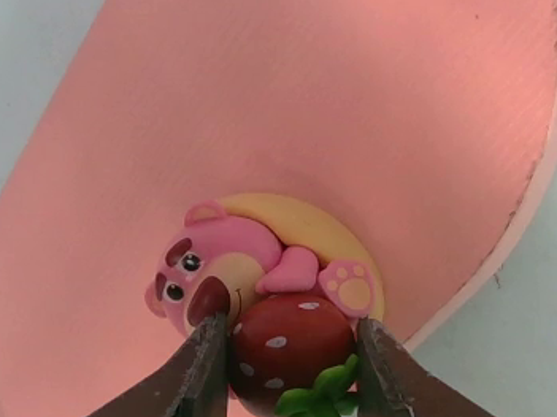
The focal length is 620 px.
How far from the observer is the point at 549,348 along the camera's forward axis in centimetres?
17.5

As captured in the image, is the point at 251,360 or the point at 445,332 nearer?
the point at 251,360

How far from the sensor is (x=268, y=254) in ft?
0.505

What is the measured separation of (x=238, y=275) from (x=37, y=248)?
6.17 inches

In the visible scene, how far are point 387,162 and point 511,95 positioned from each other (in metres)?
0.037

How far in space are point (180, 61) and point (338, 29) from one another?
65mm

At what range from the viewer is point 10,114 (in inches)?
13.33

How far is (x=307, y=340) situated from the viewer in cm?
13.6

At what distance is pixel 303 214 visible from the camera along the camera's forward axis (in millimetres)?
168

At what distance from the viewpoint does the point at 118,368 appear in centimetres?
23.9

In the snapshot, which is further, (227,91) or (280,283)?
(227,91)

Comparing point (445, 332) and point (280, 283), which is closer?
point (280, 283)

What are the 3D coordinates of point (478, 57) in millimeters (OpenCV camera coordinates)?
(53, -39, 165)

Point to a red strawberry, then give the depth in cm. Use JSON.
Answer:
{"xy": [291, 346], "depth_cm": 13.5}

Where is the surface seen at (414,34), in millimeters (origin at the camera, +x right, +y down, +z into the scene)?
(38, -48, 176)

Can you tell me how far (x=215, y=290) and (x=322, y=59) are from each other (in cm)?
8.4

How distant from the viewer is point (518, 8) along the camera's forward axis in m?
0.160

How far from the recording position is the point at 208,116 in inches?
8.58
